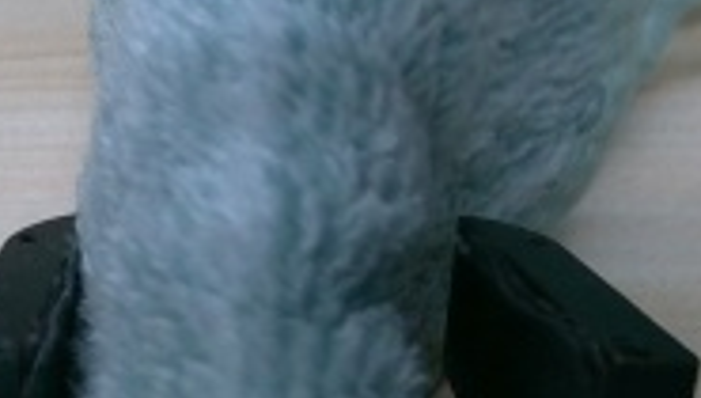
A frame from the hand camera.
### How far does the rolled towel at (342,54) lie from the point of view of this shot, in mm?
70 mm.

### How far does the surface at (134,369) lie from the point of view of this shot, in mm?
66 mm.

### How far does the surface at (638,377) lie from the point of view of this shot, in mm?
71 mm.

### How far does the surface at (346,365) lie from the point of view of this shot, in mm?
63 mm.

